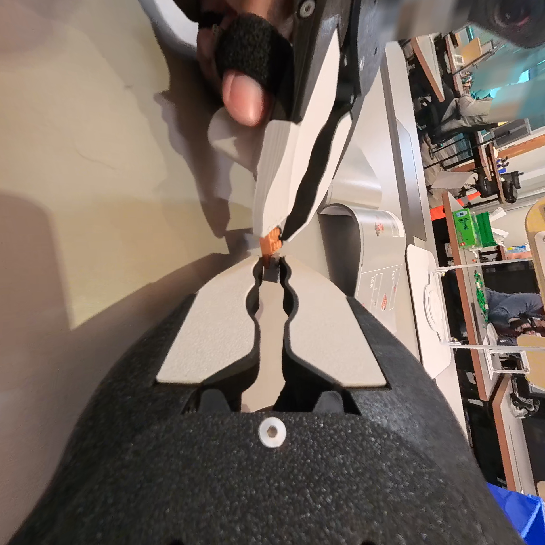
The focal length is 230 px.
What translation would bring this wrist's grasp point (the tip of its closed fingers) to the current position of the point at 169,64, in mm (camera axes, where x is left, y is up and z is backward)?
(69, 132, -10)

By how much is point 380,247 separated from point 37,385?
0.876 ft

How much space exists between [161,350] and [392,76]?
2.270 ft

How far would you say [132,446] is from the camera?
47 millimetres

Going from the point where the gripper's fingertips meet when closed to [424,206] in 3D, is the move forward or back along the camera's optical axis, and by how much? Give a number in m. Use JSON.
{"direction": "forward", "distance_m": 0.375}

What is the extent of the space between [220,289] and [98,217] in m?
0.076

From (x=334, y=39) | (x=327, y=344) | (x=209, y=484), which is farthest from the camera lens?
(x=334, y=39)

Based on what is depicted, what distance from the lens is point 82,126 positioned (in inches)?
4.59

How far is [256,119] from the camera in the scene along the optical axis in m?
0.107

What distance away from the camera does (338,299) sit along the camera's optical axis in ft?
0.311

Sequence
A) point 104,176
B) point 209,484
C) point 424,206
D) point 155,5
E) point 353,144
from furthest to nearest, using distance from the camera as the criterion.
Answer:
point 424,206 → point 353,144 → point 155,5 → point 104,176 → point 209,484

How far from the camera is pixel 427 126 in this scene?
126.66 inches

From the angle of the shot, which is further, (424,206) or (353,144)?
(424,206)

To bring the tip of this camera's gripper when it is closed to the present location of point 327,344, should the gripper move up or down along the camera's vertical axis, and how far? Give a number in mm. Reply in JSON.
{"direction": "down", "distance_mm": 32}

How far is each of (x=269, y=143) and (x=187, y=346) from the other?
9.3 cm

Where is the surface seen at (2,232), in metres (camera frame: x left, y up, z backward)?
(0.110, 0.016, -0.093)

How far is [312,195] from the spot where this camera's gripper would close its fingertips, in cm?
5.3

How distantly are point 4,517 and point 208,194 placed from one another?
17.1 cm

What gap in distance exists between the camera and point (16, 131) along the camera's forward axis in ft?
0.329

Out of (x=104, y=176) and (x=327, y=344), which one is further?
(x=104, y=176)

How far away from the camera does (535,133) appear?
4.963 metres

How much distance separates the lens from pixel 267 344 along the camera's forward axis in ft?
0.565

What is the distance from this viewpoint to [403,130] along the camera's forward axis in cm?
49.7

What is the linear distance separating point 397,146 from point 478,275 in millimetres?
1758

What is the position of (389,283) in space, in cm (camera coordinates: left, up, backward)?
(-14.4, -1.4, -28.1)

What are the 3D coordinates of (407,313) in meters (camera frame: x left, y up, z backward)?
(-0.213, -0.064, -0.360)

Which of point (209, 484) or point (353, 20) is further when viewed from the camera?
point (353, 20)
